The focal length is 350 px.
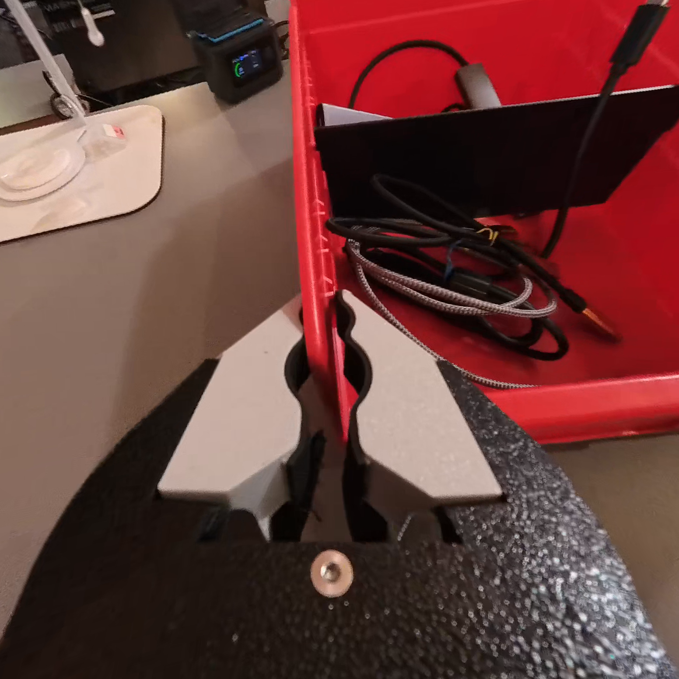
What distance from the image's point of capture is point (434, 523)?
6.1 centimetres

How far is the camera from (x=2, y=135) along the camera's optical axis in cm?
36.2

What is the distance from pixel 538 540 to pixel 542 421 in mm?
79

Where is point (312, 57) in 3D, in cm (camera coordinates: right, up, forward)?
(-2.0, 20.9, 25.3)

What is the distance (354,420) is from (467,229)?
0.574ft

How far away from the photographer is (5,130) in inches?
14.38

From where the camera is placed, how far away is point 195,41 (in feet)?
1.04

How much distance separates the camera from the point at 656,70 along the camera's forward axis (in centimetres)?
19.9

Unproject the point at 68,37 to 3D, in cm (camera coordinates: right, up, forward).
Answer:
(-32.0, 35.7, 39.4)

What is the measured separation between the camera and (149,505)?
62 millimetres

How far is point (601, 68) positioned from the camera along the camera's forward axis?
0.762 ft

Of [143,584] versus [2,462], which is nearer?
[143,584]

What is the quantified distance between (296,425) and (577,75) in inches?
12.68

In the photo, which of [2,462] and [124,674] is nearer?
[124,674]

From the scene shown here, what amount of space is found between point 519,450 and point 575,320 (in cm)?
17.1

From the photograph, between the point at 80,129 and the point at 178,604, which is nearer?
the point at 178,604

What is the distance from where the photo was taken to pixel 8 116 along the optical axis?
0.38 meters

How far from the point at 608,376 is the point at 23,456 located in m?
0.33

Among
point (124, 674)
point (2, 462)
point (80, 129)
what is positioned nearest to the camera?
point (124, 674)

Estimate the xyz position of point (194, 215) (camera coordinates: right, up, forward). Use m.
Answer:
(-0.119, 0.102, 0.280)

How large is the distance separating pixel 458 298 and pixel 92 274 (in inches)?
10.23

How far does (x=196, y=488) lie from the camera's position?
6.4 centimetres

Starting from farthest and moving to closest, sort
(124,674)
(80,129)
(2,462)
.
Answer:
(80,129) > (2,462) > (124,674)
